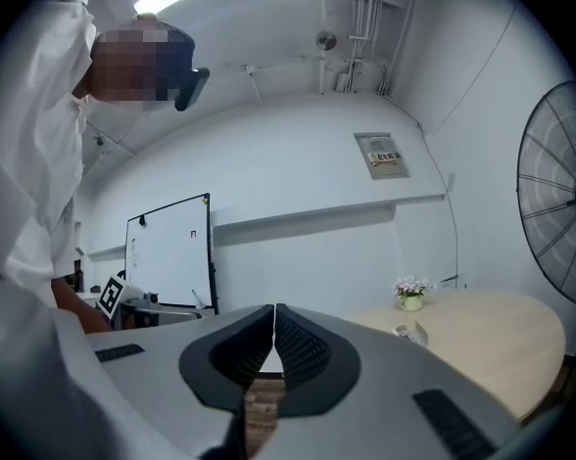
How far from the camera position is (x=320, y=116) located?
139.3 cm

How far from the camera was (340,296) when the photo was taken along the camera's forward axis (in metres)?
1.15

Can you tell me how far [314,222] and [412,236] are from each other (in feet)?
2.95

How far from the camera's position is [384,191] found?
115.0cm

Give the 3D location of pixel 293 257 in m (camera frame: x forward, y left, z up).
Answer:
(1.250, -0.047, -0.238)

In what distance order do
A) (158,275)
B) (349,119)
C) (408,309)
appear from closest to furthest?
(408,309) → (158,275) → (349,119)

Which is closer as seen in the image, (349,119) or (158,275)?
(158,275)

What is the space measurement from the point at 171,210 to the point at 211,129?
1.15 m

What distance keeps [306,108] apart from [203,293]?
6.959 feet

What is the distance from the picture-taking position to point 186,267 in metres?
1.00

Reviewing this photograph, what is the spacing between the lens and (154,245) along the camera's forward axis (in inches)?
42.28

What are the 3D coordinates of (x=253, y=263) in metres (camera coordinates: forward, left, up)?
(1.262, 0.304, -0.298)

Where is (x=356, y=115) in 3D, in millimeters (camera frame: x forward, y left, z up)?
(1370, -780, 1283)

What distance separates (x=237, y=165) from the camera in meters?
1.33

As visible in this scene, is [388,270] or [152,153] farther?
[152,153]

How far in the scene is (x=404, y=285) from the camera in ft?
1.98

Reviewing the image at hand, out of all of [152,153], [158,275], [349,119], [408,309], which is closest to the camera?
[408,309]

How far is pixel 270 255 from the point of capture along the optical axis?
1.27m

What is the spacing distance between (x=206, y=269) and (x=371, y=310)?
3.701 ft

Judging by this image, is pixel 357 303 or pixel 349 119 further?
pixel 349 119

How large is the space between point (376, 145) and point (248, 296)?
193.1 cm

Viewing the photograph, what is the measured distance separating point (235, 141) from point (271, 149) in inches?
17.55

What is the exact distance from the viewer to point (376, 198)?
114.2 cm
